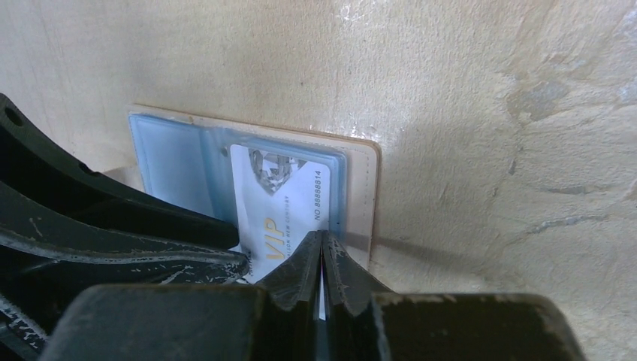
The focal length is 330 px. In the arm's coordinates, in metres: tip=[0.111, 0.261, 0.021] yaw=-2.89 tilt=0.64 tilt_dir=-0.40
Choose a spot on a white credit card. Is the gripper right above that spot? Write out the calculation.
White credit card: at (282, 182)
Spot straight below the gripper: (335, 228)
Offset right in the image ≈ -0.023 m
Offset up in the image ≈ 0.022 m
Image right, in the arm's axes = (cos(yaw), sin(yaw)) = (cos(-2.89), sin(-2.89)) = (-0.969, -0.249)
Image up, in the arm's axes = (-sin(yaw), cos(yaw)) = (0.249, -0.969)
Move = offset right · image right + offset up · image up = -0.023 · (-0.969, -0.249) + 0.022 · (0.249, -0.969) = (0.028, -0.016) m
Target = tip + move = (0.111, 0.261) + (0.028, -0.016) = (0.139, 0.245) m
Length of the move = √(0.028² + (-0.016)²) = 0.032 m
Lined up (within 0.02 m)? 0.032 ≥ 0.02, so no
